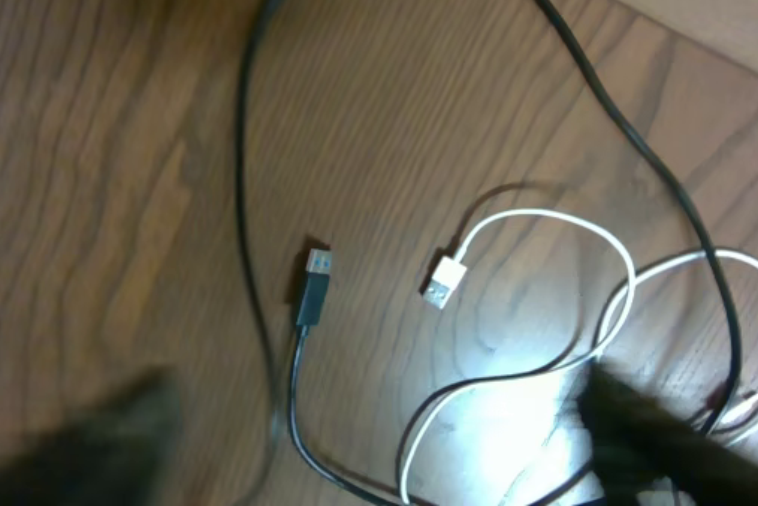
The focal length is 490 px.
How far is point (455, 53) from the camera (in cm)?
24.1
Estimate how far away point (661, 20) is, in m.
0.235
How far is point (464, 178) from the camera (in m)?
0.249
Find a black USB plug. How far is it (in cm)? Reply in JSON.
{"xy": [319, 256], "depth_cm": 24.9}
